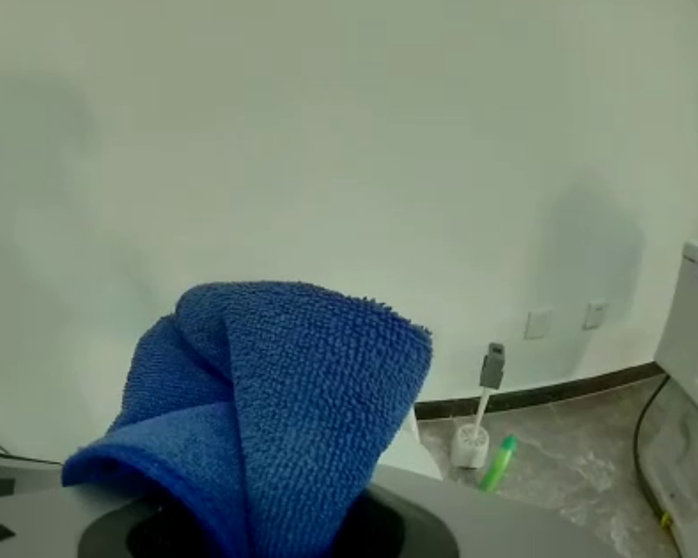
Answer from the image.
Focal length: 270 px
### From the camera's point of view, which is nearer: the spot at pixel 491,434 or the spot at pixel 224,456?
spot at pixel 224,456

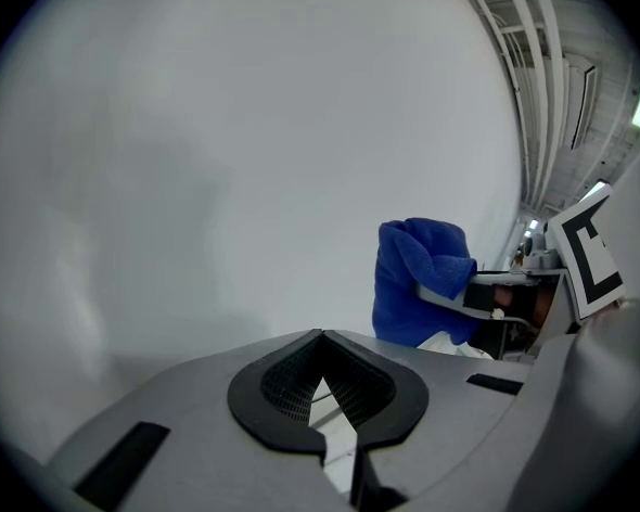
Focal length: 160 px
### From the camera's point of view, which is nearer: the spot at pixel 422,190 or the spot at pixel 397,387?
spot at pixel 397,387

